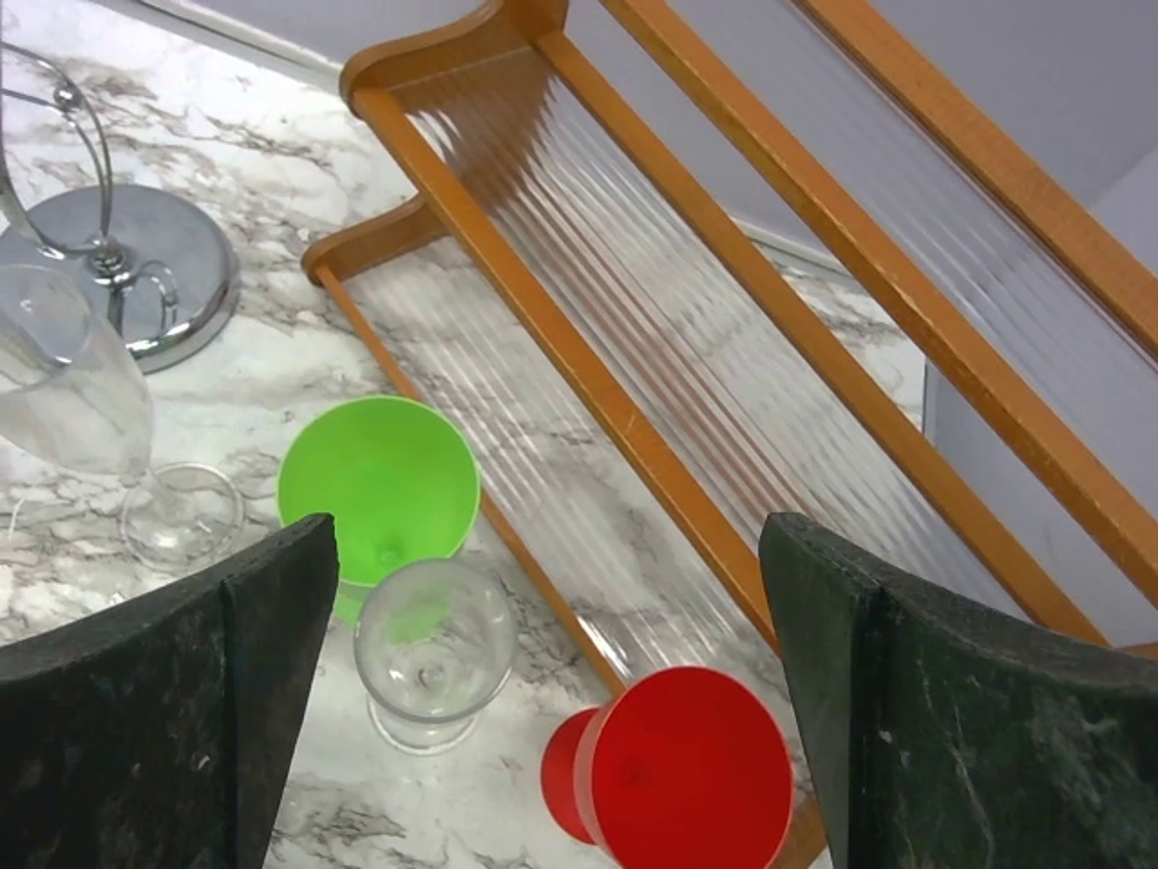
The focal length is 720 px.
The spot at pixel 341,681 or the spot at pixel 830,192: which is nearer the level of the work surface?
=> The spot at pixel 341,681
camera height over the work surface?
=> 17.9in
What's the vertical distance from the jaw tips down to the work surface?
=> 12.3in
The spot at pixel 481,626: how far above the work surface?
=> 7.9in
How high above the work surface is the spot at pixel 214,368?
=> 0.0in
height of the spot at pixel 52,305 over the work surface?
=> 7.9in
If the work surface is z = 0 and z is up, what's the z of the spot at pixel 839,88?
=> 10.8in
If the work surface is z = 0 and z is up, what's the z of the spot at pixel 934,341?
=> 11.4in
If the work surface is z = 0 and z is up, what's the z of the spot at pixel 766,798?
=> 6.2in
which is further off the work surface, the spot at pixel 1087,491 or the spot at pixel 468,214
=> The spot at pixel 1087,491
